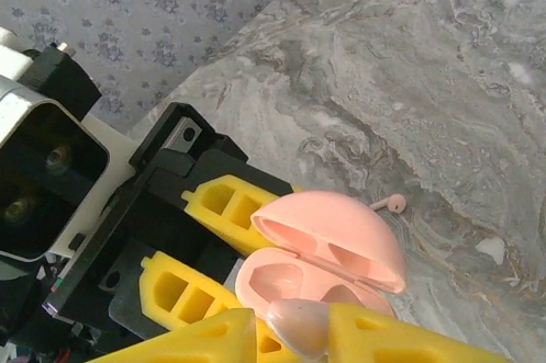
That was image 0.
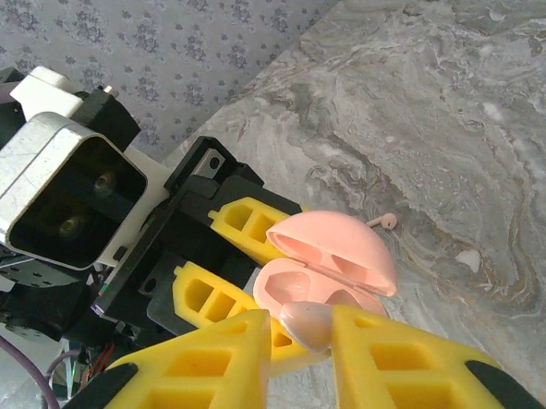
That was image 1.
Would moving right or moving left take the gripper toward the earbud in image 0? right
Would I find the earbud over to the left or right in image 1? right
